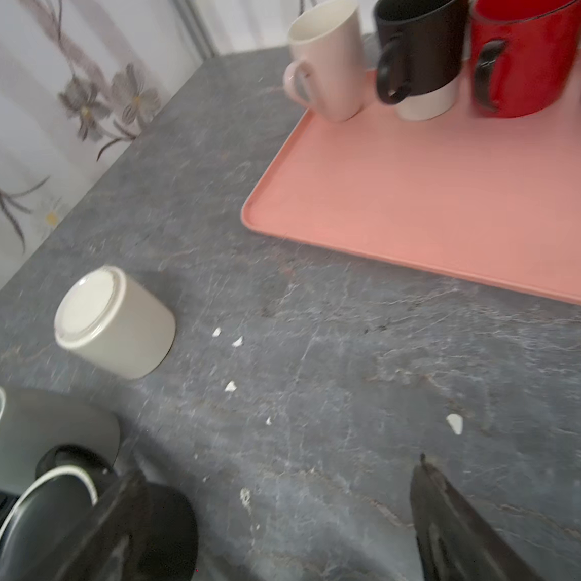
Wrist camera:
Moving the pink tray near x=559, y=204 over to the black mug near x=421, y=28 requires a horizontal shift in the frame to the left.
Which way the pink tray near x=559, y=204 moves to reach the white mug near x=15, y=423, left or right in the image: left.
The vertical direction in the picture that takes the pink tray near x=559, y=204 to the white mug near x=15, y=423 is down.
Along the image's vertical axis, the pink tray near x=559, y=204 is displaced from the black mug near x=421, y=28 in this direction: down.
